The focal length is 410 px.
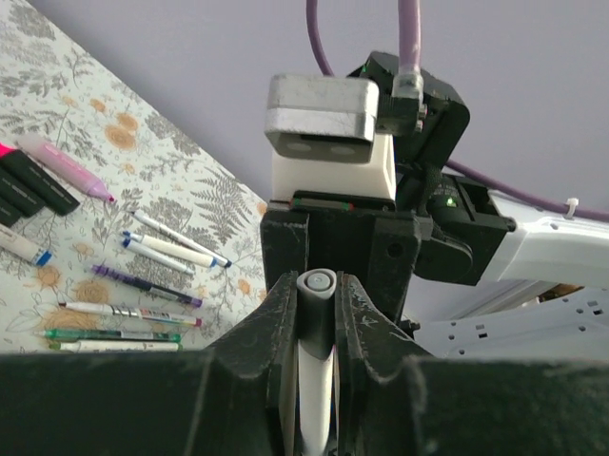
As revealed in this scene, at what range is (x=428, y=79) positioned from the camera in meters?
0.233

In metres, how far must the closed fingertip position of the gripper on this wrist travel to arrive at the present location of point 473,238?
0.162

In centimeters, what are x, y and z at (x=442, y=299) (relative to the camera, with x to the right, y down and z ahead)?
(26.8, 13.9, 77.5)

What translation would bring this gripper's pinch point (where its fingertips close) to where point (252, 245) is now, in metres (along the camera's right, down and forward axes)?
(-0.080, 0.005, 0.441)

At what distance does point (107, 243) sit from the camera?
42.8 cm

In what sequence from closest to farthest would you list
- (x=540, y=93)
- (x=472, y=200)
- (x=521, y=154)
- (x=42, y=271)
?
(x=472, y=200)
(x=42, y=271)
(x=540, y=93)
(x=521, y=154)

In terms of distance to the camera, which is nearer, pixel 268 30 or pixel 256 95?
pixel 268 30

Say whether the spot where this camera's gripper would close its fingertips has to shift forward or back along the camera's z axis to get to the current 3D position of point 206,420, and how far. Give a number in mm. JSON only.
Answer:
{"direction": "back", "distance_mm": 109}

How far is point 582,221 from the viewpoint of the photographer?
303 mm

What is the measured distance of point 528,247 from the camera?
283 mm

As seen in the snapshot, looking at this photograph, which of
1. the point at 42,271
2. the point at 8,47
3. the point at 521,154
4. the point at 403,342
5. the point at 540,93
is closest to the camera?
the point at 403,342

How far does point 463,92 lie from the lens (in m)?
0.574

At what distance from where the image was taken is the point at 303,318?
0.411 feet

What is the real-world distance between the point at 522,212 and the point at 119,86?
1.838 ft

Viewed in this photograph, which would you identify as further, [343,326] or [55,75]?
[55,75]

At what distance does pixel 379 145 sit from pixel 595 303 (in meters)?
0.324

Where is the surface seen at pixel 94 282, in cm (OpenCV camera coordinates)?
(-19.6, 5.1, 39.2)

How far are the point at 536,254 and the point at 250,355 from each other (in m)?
0.278

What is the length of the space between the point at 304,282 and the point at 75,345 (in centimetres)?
29.0

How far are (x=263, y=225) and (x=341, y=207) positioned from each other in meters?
0.037

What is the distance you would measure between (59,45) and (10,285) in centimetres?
38.1

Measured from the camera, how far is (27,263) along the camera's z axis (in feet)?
1.183

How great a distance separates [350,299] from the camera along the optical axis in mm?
111

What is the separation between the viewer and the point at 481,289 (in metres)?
0.744

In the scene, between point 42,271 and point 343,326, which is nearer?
point 343,326

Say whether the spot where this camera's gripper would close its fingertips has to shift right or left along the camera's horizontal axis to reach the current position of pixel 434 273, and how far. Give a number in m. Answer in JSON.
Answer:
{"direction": "right", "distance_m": 0.082}

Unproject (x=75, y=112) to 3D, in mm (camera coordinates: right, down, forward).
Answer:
(-277, -140, 511)
